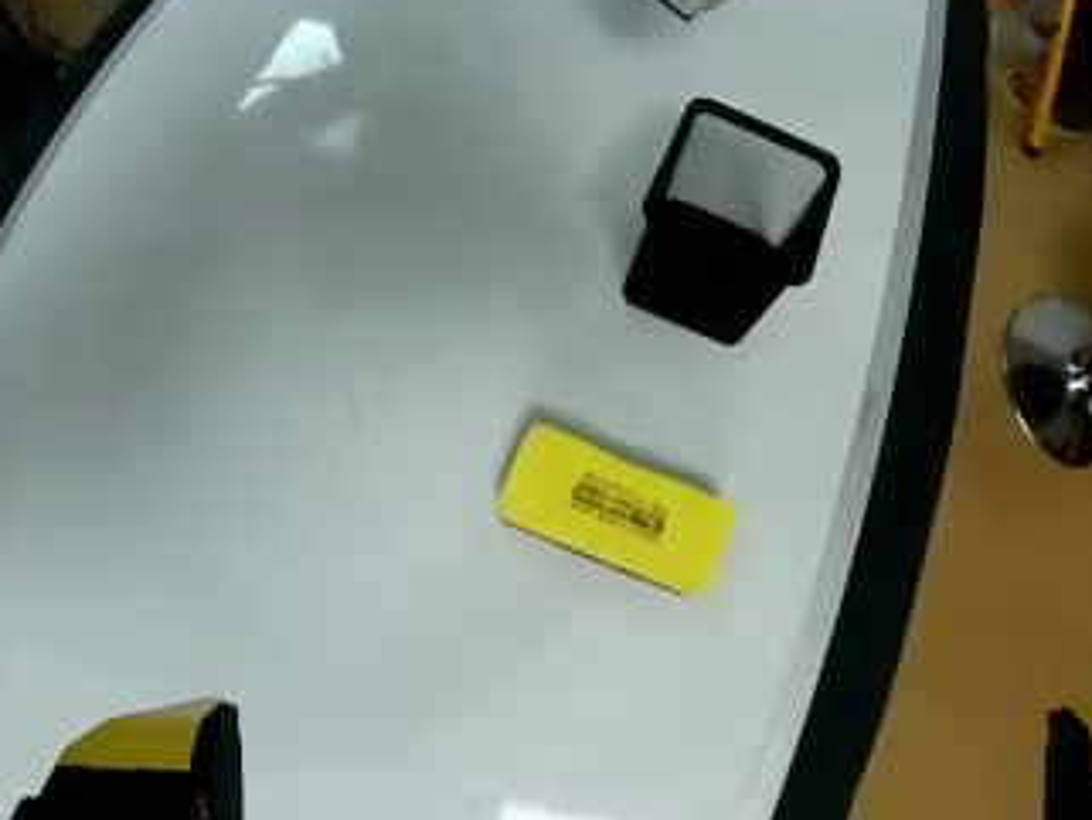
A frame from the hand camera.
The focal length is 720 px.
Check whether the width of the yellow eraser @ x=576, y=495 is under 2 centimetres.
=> No.
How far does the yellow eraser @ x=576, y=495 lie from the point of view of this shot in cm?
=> 33.3
